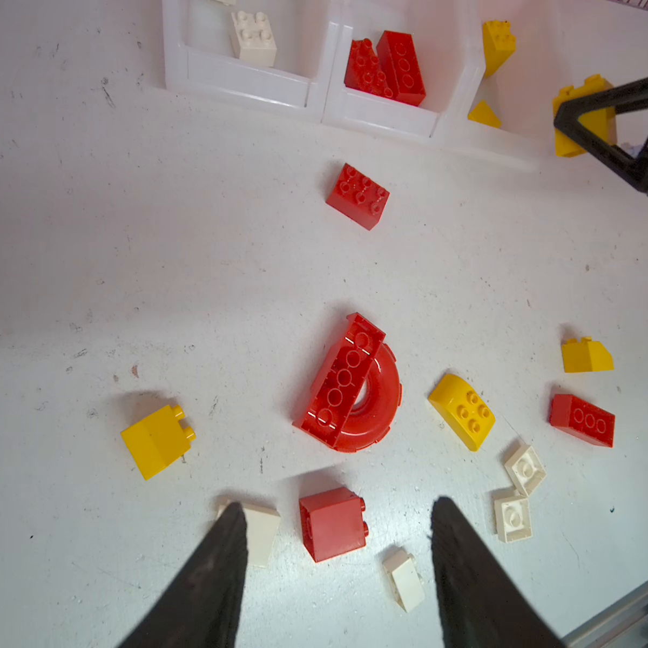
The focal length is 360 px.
The lateral offset of the yellow brick at (456, 401) from the gripper fingertips is 10.7 centimetres right.
The gripper-frame move from the fingertips to the small white block at (398, 565) is 5.0 centimetres right, 20.0 centimetres down and 10.8 centimetres forward.
The axial distance from the jaws to the yellow brick at (456, 401) is 19.0 centimetres.
